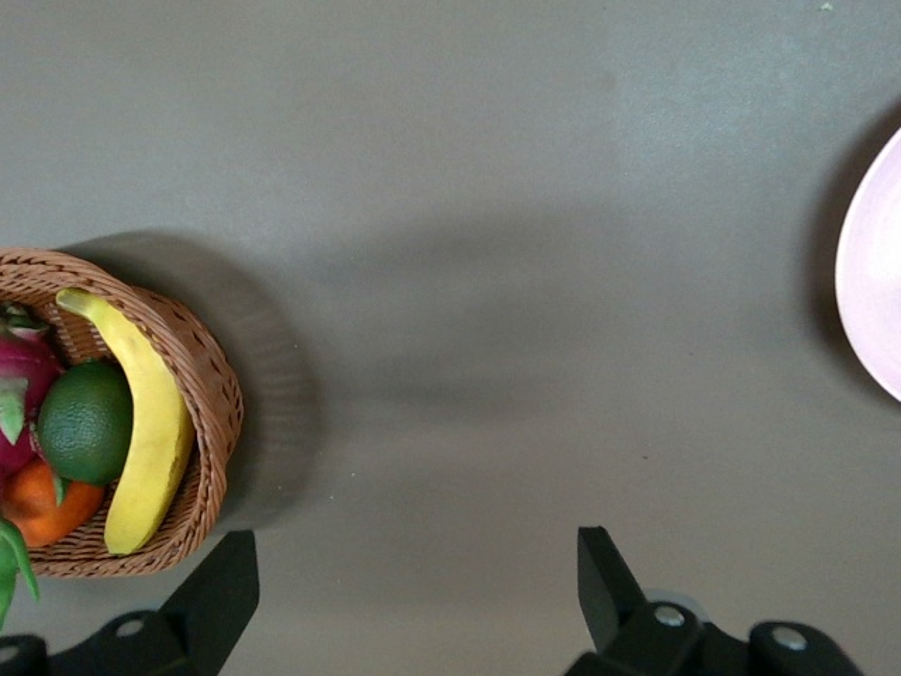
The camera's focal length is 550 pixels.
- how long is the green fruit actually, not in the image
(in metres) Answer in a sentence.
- That's around 0.083 m.
